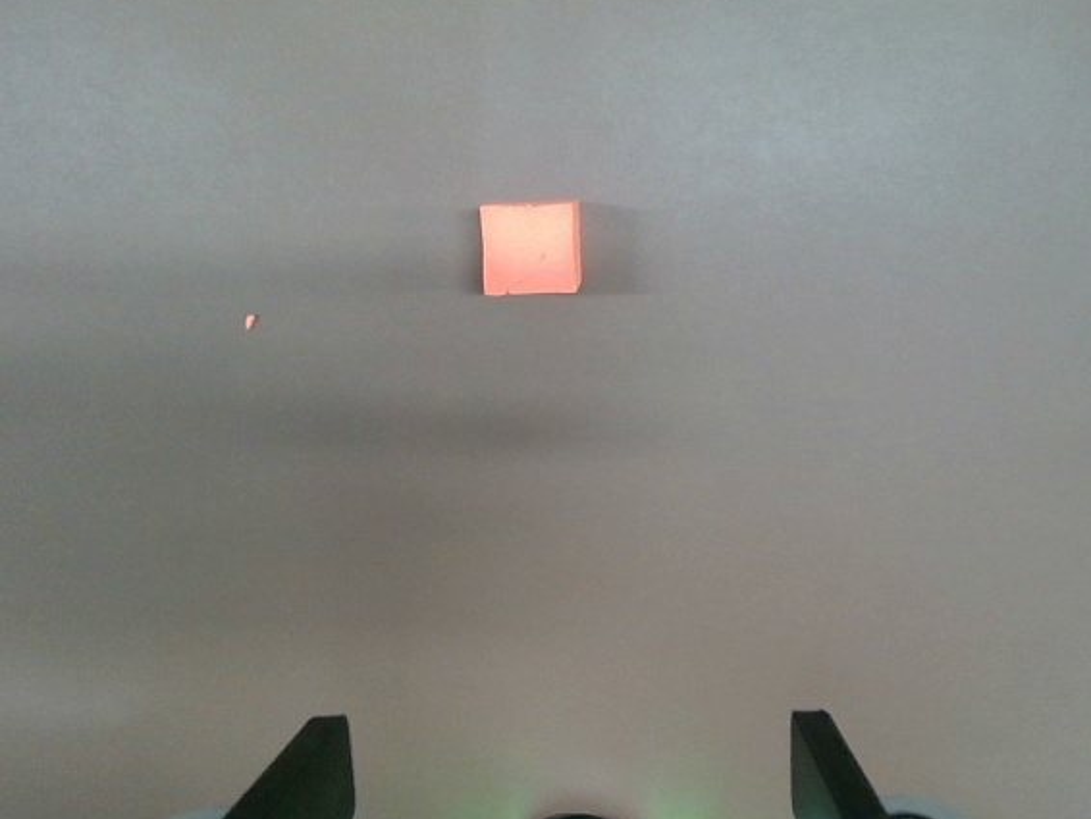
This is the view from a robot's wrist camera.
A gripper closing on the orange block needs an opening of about seven centimetres.
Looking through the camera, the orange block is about fifty centimetres away.
